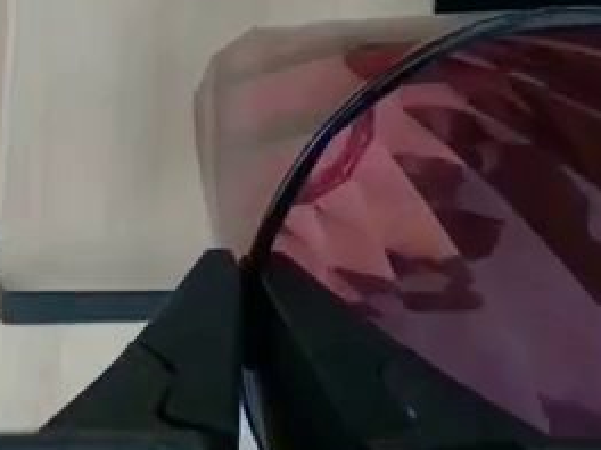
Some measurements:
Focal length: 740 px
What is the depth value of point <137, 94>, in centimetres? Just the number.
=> 29.2
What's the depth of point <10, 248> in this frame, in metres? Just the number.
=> 0.268
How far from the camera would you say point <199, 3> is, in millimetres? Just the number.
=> 301
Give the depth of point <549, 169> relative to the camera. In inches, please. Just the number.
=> 6.2
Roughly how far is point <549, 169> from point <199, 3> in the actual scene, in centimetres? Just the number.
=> 18.9
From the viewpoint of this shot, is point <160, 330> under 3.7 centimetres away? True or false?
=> false
